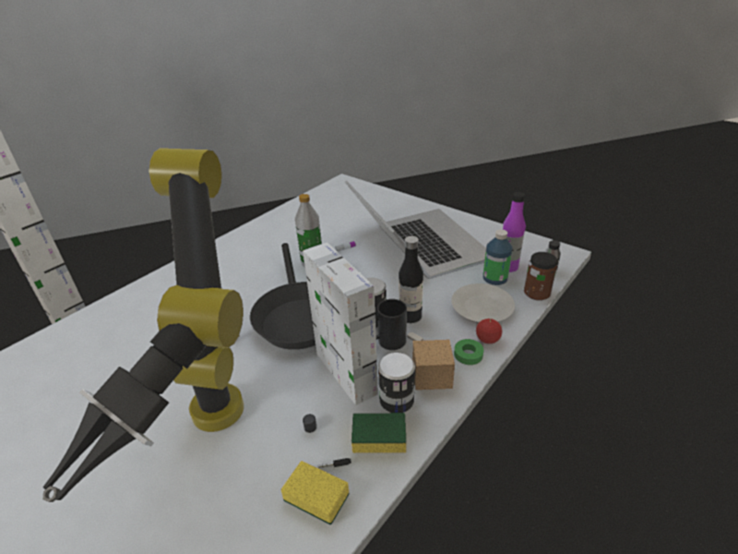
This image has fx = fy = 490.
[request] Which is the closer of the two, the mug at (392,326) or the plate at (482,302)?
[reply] The mug
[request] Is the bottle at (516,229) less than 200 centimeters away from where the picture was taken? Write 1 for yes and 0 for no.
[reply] 1
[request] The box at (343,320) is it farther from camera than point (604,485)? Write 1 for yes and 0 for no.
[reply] 0
